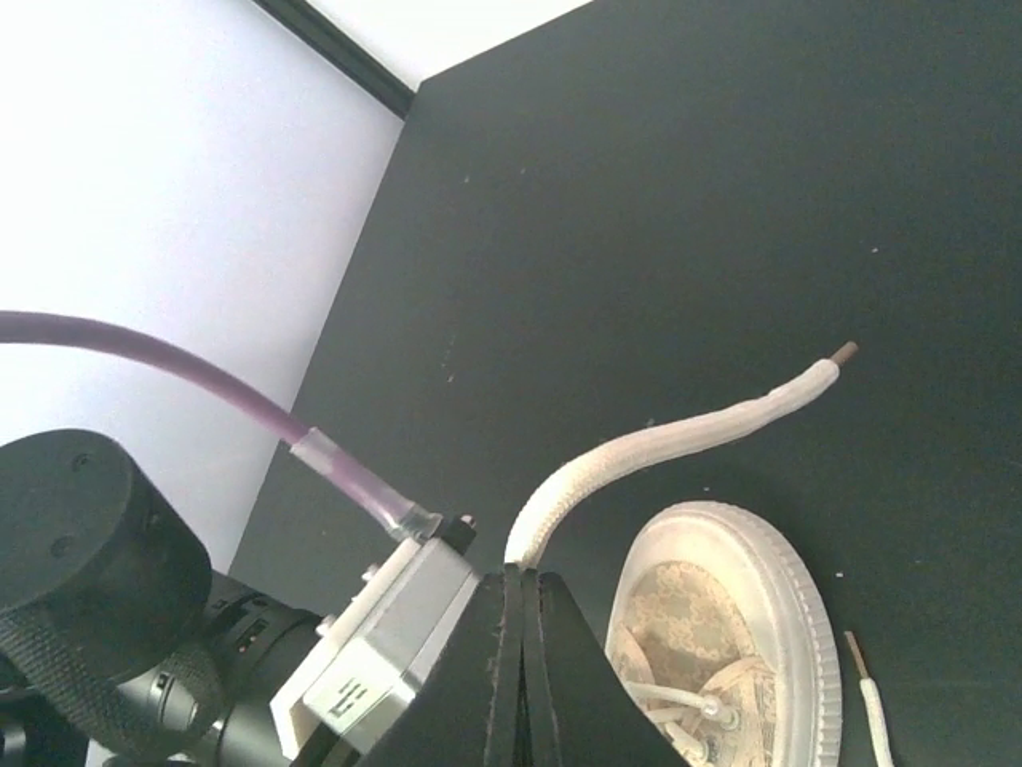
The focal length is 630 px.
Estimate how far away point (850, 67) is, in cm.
37.1
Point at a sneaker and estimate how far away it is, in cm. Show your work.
Pixel: (722, 651)
Edge pixels: (609, 634), (831, 634)
Size in the image = 831 - 609 = 222 px
Real size ≈ 9.6 cm
Depth = focal length · real size / size in the image = 630 · 9.6 / 222 = 27.2 cm
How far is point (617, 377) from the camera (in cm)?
41.2
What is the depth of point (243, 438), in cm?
77.6
